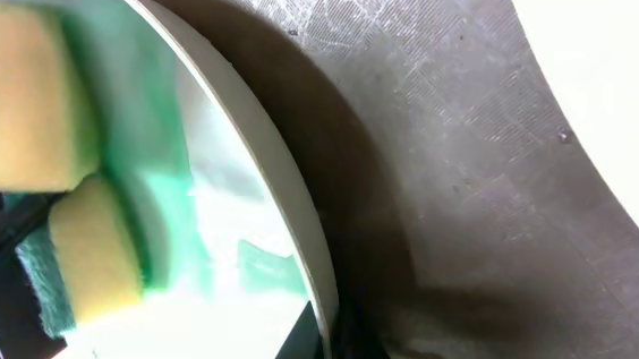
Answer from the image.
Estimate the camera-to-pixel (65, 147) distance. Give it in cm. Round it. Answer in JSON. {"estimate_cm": 12}
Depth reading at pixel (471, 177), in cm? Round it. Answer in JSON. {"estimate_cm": 7}
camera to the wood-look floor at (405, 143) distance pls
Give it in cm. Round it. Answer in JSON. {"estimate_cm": null}
